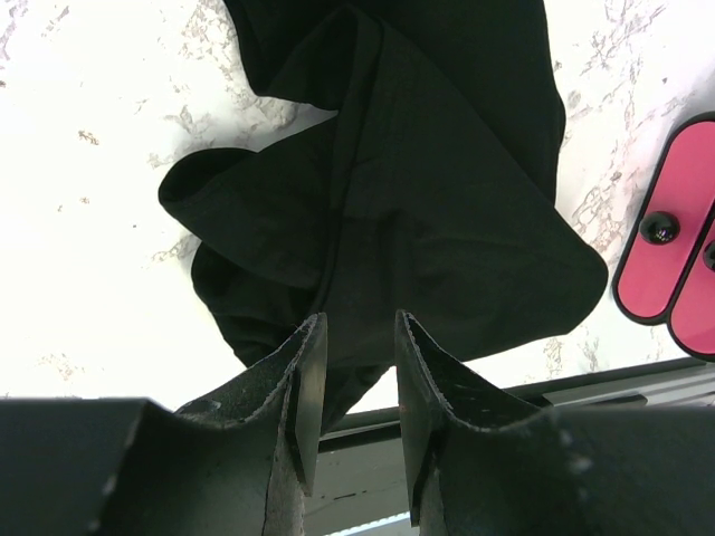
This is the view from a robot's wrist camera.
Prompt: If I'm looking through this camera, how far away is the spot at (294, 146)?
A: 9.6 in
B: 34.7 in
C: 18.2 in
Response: A

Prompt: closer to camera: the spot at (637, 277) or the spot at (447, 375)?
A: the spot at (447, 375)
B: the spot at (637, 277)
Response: A

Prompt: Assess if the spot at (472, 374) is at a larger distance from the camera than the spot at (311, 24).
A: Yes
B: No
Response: B

